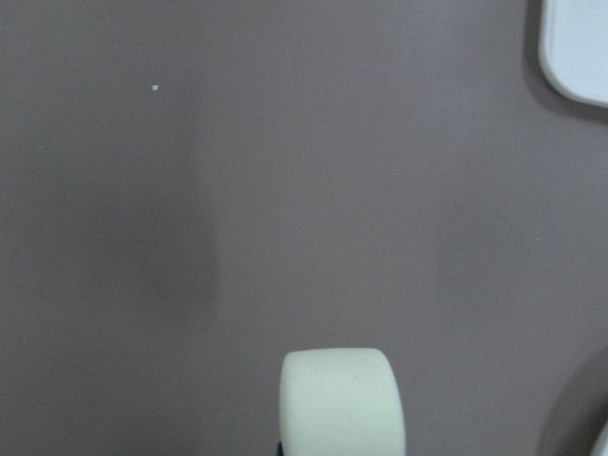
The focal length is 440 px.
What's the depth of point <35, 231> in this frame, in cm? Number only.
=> 24.7
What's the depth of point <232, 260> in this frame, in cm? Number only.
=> 26.1
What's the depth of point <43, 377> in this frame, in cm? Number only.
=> 23.9
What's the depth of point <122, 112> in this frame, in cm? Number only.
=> 26.1
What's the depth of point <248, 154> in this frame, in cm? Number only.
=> 26.9
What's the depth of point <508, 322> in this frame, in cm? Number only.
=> 28.2
